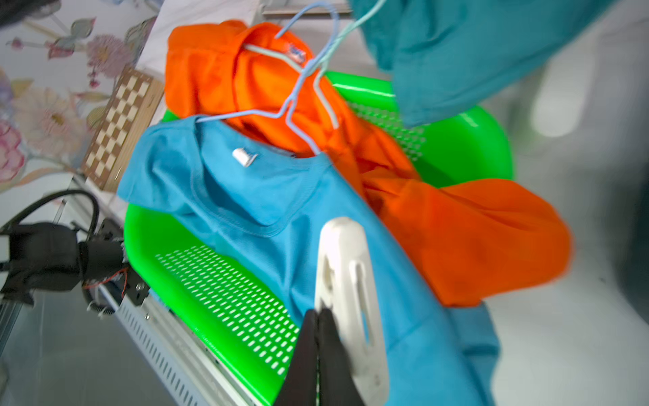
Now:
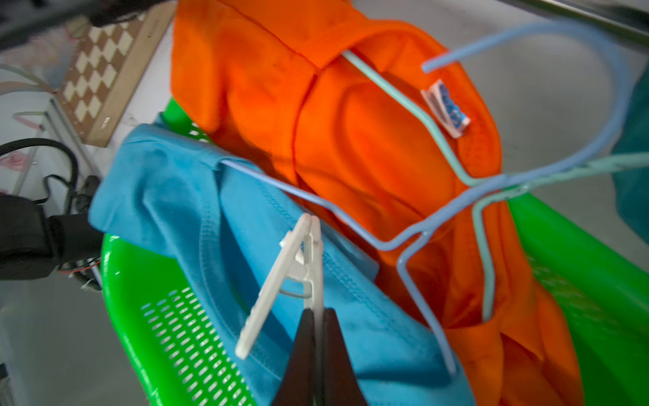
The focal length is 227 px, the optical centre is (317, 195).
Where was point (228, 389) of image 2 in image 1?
[224, 296]
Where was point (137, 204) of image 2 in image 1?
[149, 173]
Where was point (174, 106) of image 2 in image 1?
[169, 113]
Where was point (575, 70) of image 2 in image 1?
hidden
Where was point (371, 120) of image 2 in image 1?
[264, 69]
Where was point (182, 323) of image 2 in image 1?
[185, 265]
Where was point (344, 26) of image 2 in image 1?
[243, 34]
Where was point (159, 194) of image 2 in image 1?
[162, 161]
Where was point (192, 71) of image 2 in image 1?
[177, 88]
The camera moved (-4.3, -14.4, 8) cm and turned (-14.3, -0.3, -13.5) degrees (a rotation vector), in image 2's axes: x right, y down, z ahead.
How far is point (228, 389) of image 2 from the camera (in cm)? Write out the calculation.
Same point in image 1: (224, 296)
Lens distortion: small, but non-square pixels can throw off triangulation
Estimated depth ≈ 19.9 cm
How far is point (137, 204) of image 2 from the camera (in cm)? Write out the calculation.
Same point in image 1: (149, 173)
Lens distortion: small
With the camera's turn undone = (149, 173) rotated by (14.3, 0.3, 13.5) degrees = (155, 71)
Shift in y = 71 - 204 = -133 px
Pixels from centre = 71 - 195 = -124 px
Depth = (focal length · move down - pixels from centre · move ahead) / shift = (227 · (-14.4) - (-124) · 8) / (-133) = (-3268.8 - (-992)) / (-133) = -2276.8 / (-133) = 17.1 cm
